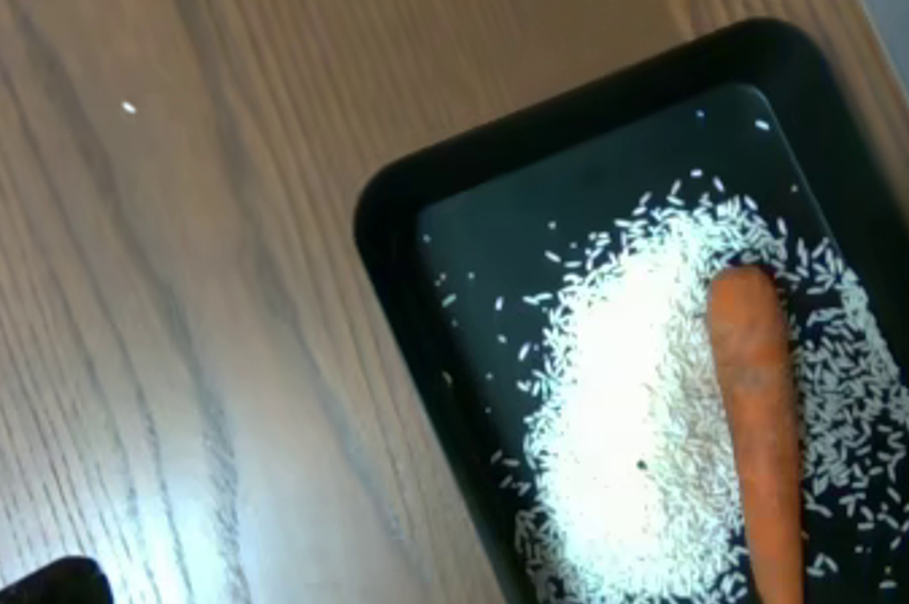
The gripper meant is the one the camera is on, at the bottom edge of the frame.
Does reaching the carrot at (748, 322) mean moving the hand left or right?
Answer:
right
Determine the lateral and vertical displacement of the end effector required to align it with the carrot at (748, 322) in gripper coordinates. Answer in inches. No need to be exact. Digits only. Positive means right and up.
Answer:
(3, -3)
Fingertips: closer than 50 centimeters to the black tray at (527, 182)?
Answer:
yep
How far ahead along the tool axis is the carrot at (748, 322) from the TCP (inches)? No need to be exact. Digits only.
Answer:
9
